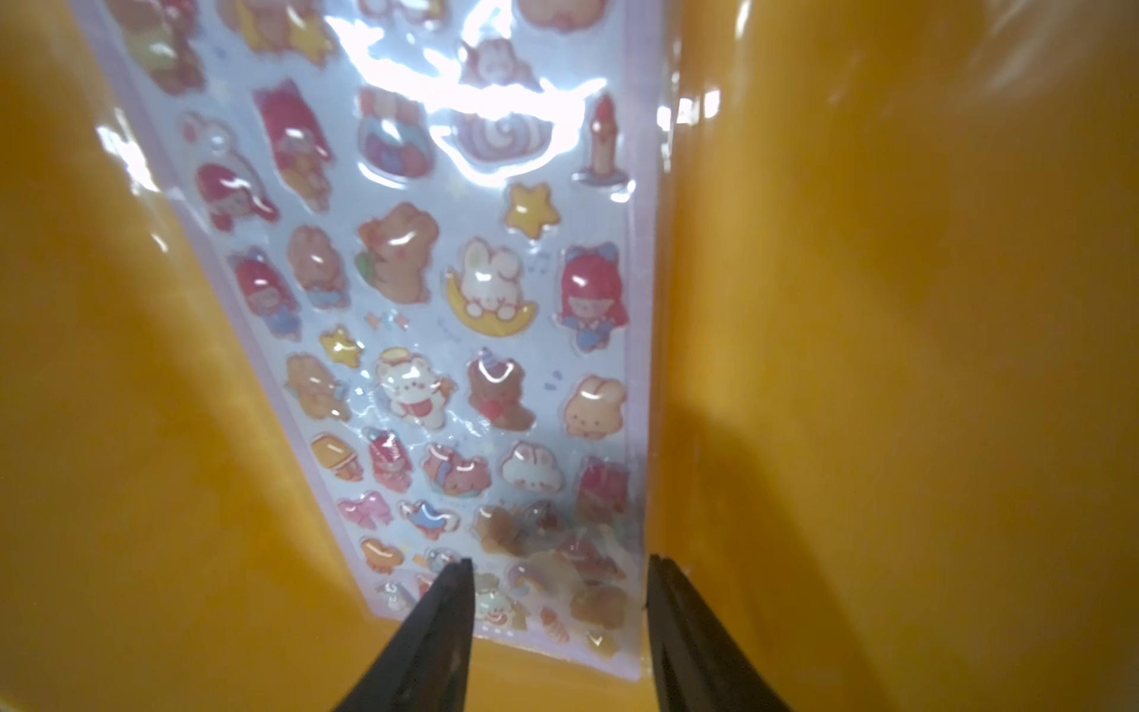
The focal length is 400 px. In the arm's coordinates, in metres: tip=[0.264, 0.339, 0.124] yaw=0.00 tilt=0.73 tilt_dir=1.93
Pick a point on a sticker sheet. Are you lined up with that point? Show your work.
Sticker sheet: at (401, 159)
Spot straight below the gripper: (584, 560)
Offset right in the image ≈ -0.014 m
Offset up in the image ≈ 0.075 m
Image right, in the arm's axes = (cos(yaw), sin(yaw)) = (cos(0.00), sin(0.00)) = (1.000, 0.000)
Image up, in the arm's axes = (-sin(yaw), cos(yaw)) = (0.000, 1.000)
Move = offset right × image right + offset up × image up = -0.014 × (1.000, 0.000) + 0.075 × (0.000, 1.000) = (-0.014, 0.075) m
New position = tip + move = (0.264, 0.339) + (-0.014, 0.075) = (0.250, 0.414) m
Distance to move = √((-0.014)² + 0.075²) = 0.076 m
Lined up (within 0.02 m)? 0.076 ≥ 0.02, so no
